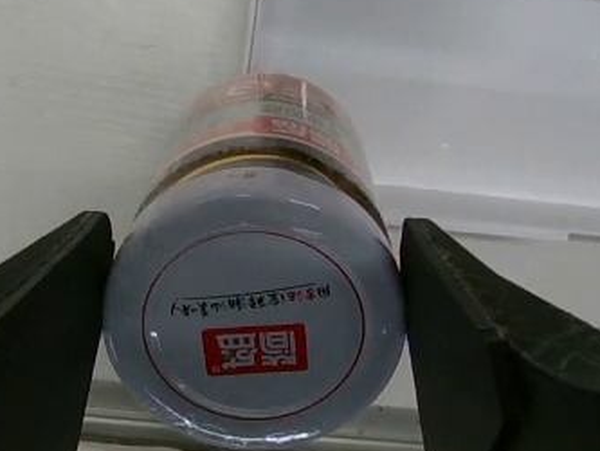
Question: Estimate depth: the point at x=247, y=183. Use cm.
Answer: 13.1 centimeters

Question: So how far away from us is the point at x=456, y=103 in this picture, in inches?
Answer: 11.8 inches

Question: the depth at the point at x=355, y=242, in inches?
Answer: 5.3 inches

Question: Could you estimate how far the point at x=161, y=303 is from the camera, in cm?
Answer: 13.7 centimeters

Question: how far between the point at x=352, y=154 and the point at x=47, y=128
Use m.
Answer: 0.171 meters

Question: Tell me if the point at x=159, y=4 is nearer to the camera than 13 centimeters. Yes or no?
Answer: No

